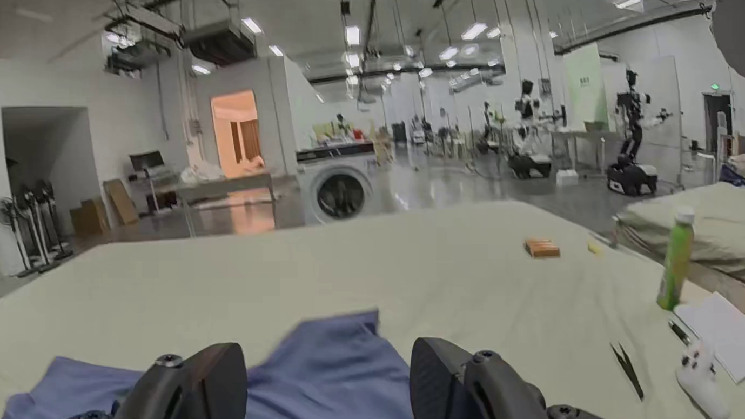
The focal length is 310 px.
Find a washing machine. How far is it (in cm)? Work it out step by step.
Pixel: (334, 173)
Edges: (300, 187), (369, 179)
Size in the image = √((369 − 300)² + (187 − 179)²) = 69 px
True size ≈ 51.8 cm
Depth = focal length × true size ÷ size in the image = 310 × 51.8 ÷ 69 = 232.7 cm
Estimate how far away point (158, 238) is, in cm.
374.4
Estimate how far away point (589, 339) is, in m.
0.336
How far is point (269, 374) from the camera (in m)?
0.404
